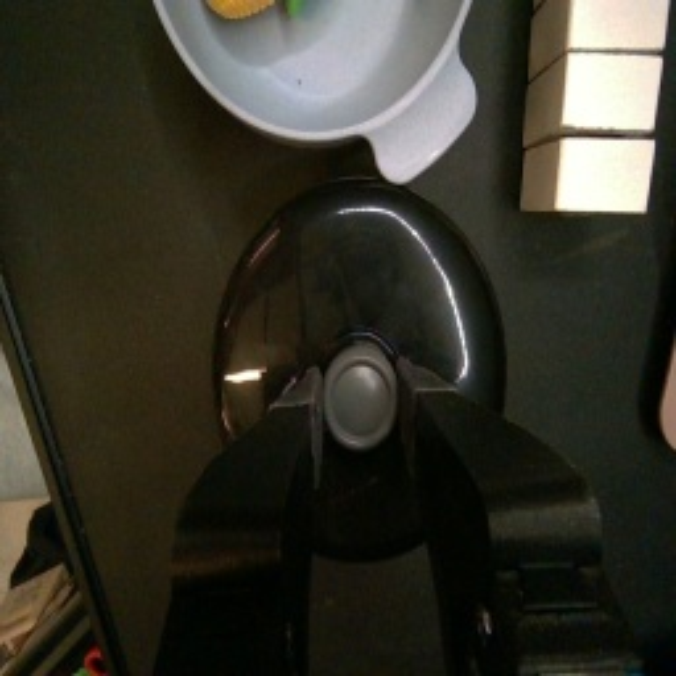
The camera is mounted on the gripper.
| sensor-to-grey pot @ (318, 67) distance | 195 millimeters |
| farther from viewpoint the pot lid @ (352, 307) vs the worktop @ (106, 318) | the worktop |
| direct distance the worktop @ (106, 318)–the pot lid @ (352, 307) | 147 millimeters |
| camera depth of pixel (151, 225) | 213 millimeters |
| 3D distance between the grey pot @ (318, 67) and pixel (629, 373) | 198 millimeters |
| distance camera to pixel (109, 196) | 212 millimeters |
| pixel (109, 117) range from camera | 209 millimeters |
